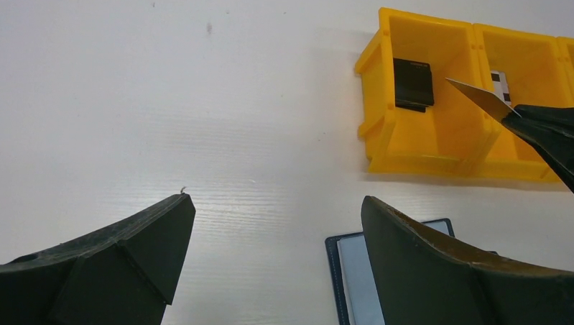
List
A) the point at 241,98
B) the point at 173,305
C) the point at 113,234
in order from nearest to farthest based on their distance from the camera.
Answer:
the point at 113,234
the point at 173,305
the point at 241,98

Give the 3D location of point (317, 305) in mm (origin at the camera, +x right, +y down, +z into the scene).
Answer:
(32, 148, 320)

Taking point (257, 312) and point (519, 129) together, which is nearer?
point (519, 129)

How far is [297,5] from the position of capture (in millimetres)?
425

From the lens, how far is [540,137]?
205 millimetres

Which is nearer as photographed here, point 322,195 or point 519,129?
point 519,129

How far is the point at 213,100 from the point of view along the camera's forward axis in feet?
1.19

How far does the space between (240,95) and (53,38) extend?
0.715 feet

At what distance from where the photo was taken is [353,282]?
0.33 metres

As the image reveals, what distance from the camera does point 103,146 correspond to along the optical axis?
32.6cm

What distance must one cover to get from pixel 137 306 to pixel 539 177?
451 mm

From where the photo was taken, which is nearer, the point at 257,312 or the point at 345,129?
the point at 257,312

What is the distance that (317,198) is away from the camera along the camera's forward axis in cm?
35.3

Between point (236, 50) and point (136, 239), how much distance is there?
335 millimetres

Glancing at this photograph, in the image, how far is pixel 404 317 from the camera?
94 millimetres

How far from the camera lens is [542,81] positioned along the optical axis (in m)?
0.40

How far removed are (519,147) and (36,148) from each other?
0.58 metres

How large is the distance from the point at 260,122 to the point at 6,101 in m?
0.27

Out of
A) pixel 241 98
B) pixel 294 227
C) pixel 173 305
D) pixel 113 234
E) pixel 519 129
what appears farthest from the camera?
pixel 241 98

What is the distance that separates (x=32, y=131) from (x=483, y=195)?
523mm

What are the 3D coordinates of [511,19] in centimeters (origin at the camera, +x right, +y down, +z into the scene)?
(35.7, -22.8, 49.5)

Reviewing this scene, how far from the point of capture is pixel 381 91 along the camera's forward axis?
1.079ft

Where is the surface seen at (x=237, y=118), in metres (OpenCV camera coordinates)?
(-0.057, -0.050, 0.362)
